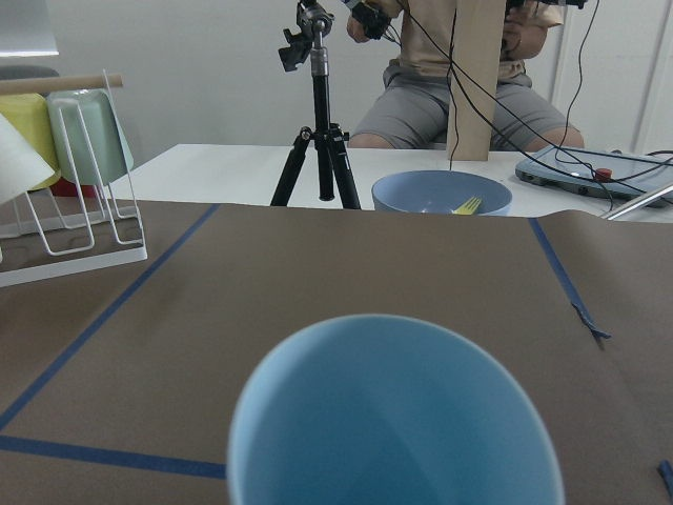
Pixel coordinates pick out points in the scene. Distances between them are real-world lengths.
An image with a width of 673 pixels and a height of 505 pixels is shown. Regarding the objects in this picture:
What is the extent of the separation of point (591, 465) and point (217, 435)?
0.721 feet

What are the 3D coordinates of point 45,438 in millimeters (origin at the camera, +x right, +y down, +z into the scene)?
(-179, 112, 299)

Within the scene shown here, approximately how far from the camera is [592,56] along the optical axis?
218.5cm

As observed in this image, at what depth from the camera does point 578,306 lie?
1.370 feet

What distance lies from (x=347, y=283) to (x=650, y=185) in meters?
0.725

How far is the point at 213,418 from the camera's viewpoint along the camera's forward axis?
312mm

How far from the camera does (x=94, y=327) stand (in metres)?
0.402

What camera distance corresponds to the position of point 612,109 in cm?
227.8

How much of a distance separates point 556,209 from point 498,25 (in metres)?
0.433

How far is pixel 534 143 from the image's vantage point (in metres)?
1.248

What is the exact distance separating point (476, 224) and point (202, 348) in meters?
0.350

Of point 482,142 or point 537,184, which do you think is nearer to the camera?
point 537,184

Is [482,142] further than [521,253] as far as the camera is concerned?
Yes

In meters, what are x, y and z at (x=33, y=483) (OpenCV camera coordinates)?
(-0.169, 0.127, 0.271)

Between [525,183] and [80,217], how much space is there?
0.811m

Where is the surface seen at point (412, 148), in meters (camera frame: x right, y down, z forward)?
(0.214, -0.301, 1.382)

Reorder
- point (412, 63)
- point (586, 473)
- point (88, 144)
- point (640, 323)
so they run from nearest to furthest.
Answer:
point (586, 473) → point (640, 323) → point (88, 144) → point (412, 63)

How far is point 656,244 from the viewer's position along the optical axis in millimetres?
520

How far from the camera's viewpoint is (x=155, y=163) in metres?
1.169

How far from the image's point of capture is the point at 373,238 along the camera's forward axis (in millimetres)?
547

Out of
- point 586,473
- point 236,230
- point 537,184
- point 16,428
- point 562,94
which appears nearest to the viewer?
point 586,473

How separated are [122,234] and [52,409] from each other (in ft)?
0.893

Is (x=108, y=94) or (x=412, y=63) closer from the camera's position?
(x=108, y=94)
